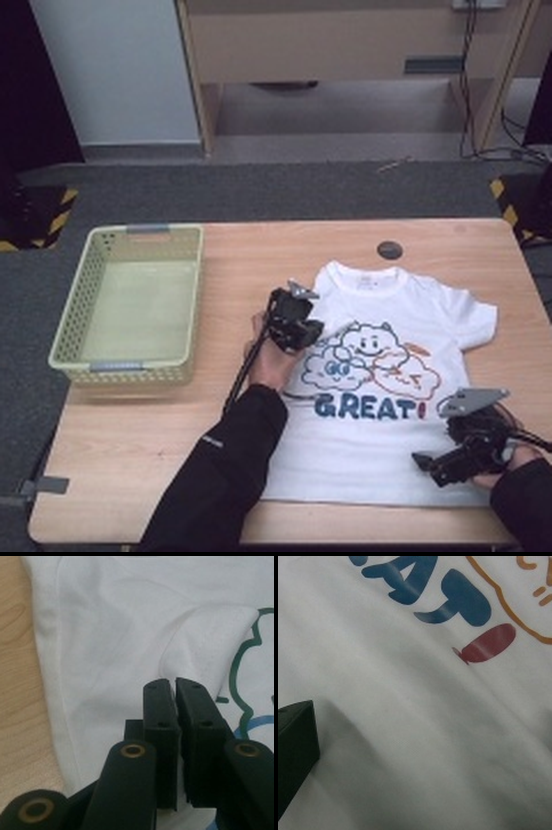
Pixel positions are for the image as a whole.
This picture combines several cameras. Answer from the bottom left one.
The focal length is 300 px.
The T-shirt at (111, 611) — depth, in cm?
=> 13.8
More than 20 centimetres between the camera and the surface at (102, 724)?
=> No.
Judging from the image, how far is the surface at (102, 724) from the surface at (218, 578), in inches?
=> 4.4
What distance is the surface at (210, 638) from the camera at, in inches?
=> 5.1
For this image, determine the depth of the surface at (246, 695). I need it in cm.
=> 13.8
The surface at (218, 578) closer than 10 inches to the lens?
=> Yes.
